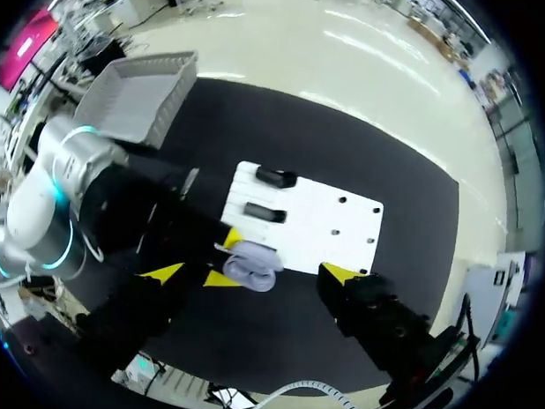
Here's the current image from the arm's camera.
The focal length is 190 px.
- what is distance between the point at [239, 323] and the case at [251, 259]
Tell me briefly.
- approx 214 mm
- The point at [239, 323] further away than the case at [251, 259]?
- Yep.
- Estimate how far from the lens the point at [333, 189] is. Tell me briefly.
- The camera is 327 mm from the point at [333, 189].
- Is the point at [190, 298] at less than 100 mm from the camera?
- Nope.
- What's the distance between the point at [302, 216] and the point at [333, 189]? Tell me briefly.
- They're about 76 mm apart.
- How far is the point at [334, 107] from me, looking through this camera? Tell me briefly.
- Depth: 361 mm.
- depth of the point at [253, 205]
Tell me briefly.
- That's 287 mm.
